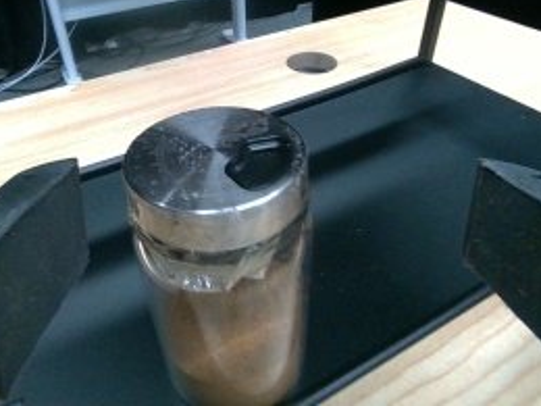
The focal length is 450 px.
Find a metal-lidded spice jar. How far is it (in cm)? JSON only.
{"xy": [221, 250], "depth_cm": 11.3}
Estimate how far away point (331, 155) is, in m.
0.286
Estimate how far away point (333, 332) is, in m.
0.187
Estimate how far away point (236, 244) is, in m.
0.113
